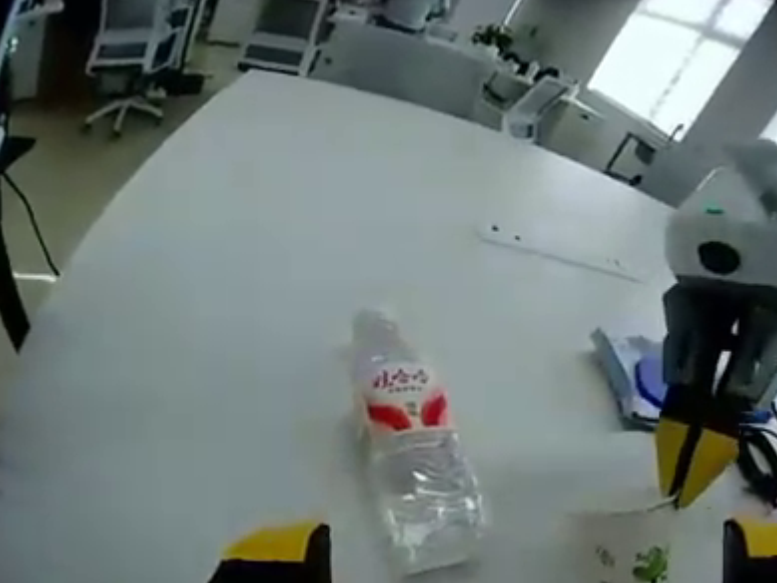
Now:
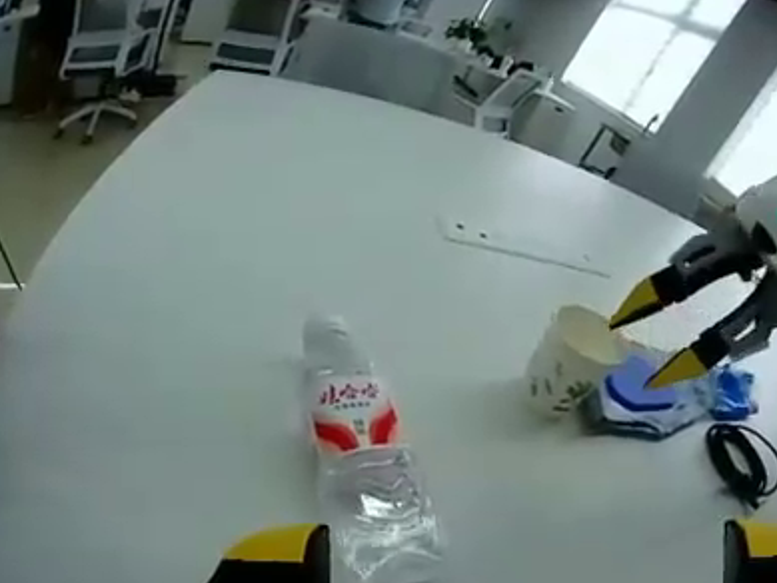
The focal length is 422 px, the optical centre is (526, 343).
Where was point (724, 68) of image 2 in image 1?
[747, 78]
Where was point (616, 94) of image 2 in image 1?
[641, 102]
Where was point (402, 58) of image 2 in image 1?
[430, 63]
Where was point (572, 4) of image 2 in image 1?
[597, 12]
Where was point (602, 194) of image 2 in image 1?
[629, 201]
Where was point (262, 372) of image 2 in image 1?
[309, 359]
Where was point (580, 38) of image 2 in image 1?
[605, 46]
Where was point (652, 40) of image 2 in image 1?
[676, 49]
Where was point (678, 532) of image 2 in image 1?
[702, 526]
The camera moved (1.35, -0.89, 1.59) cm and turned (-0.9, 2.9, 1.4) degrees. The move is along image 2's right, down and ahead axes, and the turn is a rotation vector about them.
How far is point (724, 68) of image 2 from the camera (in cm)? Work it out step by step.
Same point in image 1: (747, 78)
Lens distortion: too large to triangulate
Estimated depth ≈ 247.2 cm
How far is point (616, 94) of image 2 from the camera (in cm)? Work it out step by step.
Same point in image 1: (641, 102)
Lens distortion: too large to triangulate
Estimated depth ≈ 349.2 cm
